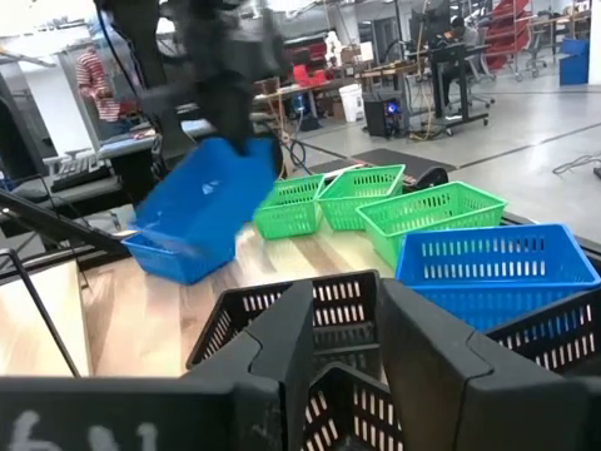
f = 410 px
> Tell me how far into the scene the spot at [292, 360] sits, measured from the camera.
0.067 m
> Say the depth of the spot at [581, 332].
0.301 m
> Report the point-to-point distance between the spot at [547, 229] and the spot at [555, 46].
4.937 m
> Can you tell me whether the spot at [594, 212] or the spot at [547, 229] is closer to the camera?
the spot at [547, 229]
